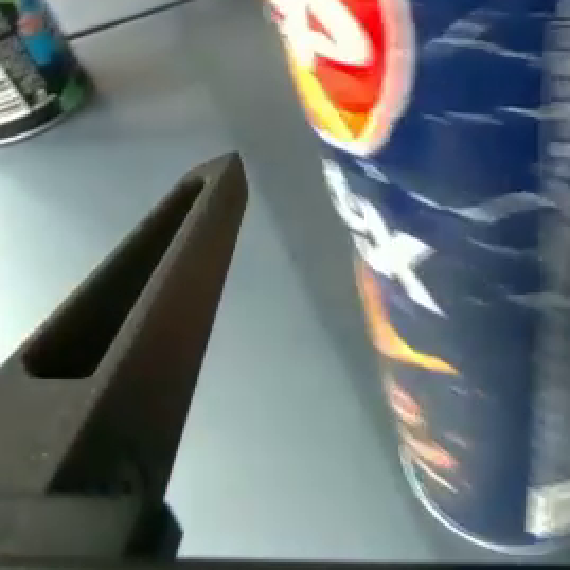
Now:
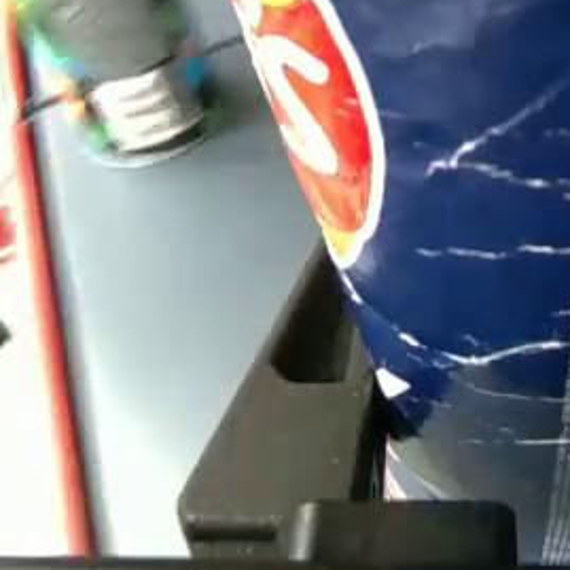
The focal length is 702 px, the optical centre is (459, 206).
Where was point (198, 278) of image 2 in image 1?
[23, 256]
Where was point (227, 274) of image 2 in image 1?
[54, 251]
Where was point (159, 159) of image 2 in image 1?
[6, 140]
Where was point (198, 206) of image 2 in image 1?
[36, 185]
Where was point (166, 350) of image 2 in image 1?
out of view
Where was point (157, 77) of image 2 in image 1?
out of view
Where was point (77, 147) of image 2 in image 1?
out of view
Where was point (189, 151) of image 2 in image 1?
[38, 132]
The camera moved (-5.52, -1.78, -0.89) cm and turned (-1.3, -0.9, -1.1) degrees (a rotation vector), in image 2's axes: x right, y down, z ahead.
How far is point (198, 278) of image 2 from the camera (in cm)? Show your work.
Match in image 1: (23, 256)
Lens distortion: small
Corrected for the turn = (23, 256) rotated by (1.3, 0.9, 1.1) degrees = (38, 231)
Disparity in x = 38 - 198 = -160 px
Pixels from centre = 38 - 459 = -421 px
Depth = (focal length × move right - pixels from centre × move ahead) / disparity = (702 × (-5.52) - (-421) × (-0.89)) / (-160) = (-3875.04 - 374.69) / (-160) = -4249.73 / (-160) = 26.6 cm
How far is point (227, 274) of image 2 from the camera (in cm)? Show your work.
Match in image 1: (54, 251)
Lens distortion: small
Corrected for the turn = (54, 251) rotated by (1.3, 0.9, 1.1) degrees = (68, 227)
Disparity in x = 68 - 227 = -159 px
Pixels from centre = 68 - 459 = -391 px
Depth = (focal length × move right - pixels from centre × move ahead) / disparity = (702 × (-5.52) - (-391) × (-0.89)) / (-159) = (-3875.04 - 347.99) / (-159) = -4223.03 / (-159) = 26.6 cm
